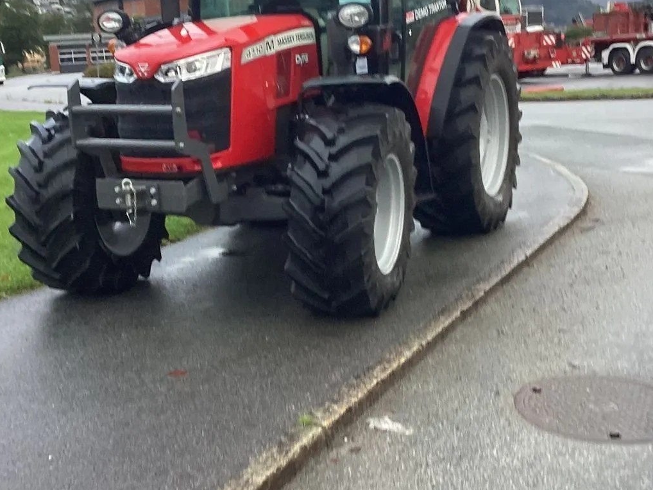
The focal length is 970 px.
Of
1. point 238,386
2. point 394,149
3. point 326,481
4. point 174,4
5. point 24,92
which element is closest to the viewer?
point 326,481

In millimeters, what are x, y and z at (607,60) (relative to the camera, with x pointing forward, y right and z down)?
(31921, 9331, -6129)

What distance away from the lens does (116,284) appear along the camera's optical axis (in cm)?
703

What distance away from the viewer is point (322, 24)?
672 centimetres

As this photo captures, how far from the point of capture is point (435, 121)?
7.41 meters

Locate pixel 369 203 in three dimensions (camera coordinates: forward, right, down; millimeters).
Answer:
(5704, 256, -247)

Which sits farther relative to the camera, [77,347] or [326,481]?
[77,347]

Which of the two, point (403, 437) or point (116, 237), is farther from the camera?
point (116, 237)

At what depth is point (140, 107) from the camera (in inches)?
228

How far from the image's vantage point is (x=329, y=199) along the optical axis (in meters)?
5.68

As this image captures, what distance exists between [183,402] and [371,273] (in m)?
1.51

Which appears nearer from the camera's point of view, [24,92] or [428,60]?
[428,60]

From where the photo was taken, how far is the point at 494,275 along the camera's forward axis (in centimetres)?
700

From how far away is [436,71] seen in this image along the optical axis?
7.49 m

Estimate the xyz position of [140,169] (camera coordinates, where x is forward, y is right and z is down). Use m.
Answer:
(6.16, -1.19, -0.48)

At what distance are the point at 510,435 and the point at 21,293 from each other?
4153 mm

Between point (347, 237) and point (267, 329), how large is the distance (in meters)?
0.86

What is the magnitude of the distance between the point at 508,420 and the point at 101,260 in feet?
11.0

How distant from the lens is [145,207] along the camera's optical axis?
584cm

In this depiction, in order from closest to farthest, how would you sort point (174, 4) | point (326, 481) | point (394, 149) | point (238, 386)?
point (326, 481) < point (238, 386) < point (394, 149) < point (174, 4)

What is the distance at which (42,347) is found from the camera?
234 inches

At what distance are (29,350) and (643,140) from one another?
1101 cm

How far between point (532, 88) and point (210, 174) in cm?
2010
